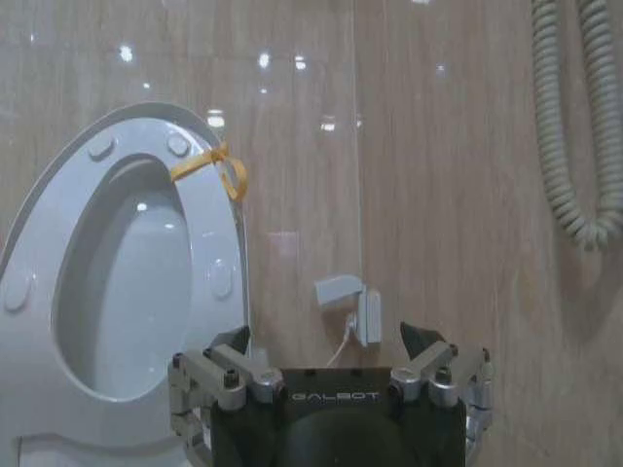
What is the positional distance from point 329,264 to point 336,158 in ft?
0.669

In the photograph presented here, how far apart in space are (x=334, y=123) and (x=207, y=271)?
1.553 feet

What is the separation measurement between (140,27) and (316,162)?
52.1cm

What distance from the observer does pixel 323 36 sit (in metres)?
0.844

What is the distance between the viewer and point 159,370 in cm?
53.0

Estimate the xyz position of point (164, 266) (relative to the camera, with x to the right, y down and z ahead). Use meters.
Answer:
(-0.273, 0.037, 0.567)

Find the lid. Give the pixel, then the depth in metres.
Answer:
[128,272], 0.559 metres

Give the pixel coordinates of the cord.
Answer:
(216,156)

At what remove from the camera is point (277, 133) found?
0.798 meters

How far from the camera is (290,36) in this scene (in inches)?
32.93

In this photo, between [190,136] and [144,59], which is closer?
[190,136]

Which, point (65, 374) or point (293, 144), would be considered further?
point (293, 144)

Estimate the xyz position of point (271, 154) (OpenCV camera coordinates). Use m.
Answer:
(-0.110, -0.159, 0.789)

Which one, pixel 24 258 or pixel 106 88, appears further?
pixel 106 88

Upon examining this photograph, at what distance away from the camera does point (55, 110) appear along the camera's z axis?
29.11 inches

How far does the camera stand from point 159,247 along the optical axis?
572mm

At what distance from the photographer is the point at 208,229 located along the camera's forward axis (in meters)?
0.510

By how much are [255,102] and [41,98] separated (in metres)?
0.504

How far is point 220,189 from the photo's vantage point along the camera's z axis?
1.749 ft
